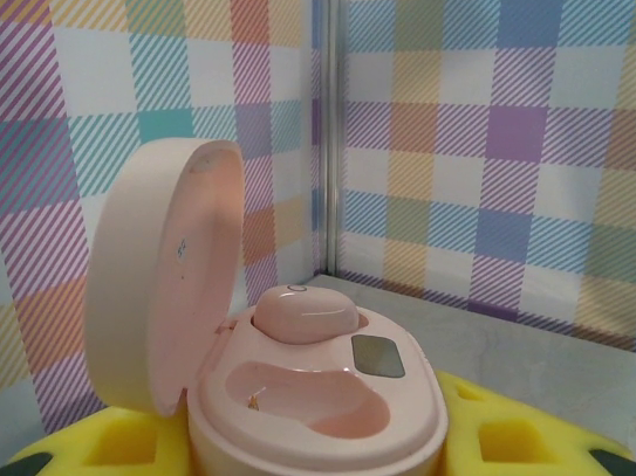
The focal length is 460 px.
Distance between the seated earbud @ (x=303, y=314) and the pink charging case @ (x=321, y=414) please Answer: It comes to 2.1 cm.
Measure longest side of the seated earbud. Answer: 2.1 cm end to end.
